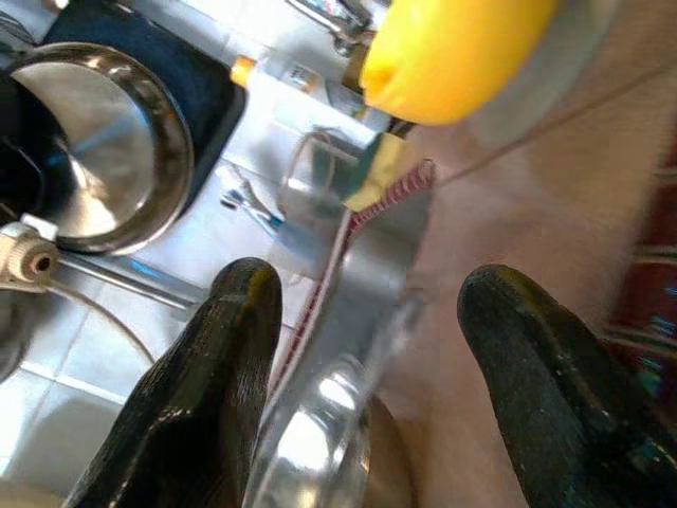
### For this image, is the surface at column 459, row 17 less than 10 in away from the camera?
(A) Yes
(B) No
(A)

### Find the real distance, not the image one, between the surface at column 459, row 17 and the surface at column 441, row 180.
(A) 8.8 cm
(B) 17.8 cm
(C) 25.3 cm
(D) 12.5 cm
(D)

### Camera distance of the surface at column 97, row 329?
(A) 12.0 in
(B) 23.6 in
(B)

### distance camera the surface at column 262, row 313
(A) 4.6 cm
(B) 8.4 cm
(B)

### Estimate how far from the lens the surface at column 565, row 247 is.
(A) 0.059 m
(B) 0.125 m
(B)

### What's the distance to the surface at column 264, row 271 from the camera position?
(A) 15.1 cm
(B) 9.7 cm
(B)

